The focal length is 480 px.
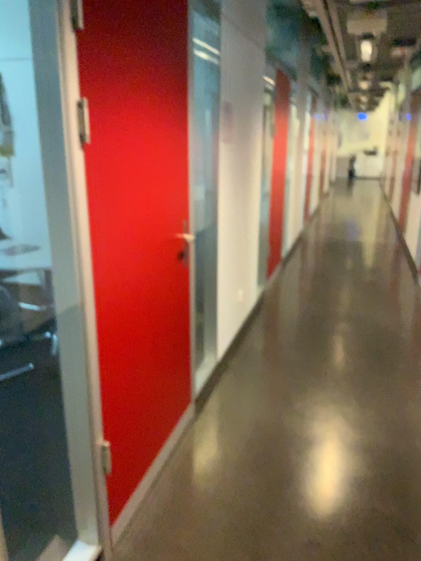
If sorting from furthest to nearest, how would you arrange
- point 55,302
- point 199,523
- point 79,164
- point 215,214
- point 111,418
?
point 215,214 → point 199,523 → point 111,418 → point 55,302 → point 79,164

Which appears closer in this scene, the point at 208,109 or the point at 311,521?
the point at 311,521

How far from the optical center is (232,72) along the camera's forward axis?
9.90 feet

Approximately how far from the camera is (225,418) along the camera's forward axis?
2.64 meters

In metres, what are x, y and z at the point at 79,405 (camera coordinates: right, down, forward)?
(-0.43, 0.44, 1.58)

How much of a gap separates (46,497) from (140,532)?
54 centimetres

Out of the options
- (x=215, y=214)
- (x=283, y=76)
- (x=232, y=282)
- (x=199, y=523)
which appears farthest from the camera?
(x=283, y=76)

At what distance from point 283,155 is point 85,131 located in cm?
379

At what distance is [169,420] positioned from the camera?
2287mm

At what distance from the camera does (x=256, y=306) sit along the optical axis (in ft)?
13.5

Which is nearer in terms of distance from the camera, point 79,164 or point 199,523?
point 79,164

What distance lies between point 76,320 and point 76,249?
0.23 meters

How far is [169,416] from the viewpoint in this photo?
229cm

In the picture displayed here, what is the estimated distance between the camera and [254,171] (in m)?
3.57

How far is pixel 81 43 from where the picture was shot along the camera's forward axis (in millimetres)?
1339

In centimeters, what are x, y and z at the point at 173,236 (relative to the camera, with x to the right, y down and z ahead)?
(-17, -17, 216)

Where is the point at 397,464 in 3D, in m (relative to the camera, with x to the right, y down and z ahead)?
(0.90, 0.92, 2.30)

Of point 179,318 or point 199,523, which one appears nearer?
point 199,523

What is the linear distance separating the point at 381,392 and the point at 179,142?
1.95 meters

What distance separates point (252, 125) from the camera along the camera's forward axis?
3350 millimetres

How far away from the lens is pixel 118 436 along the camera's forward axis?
69.8 inches

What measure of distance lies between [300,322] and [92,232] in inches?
105

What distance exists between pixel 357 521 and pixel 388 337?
1999 millimetres
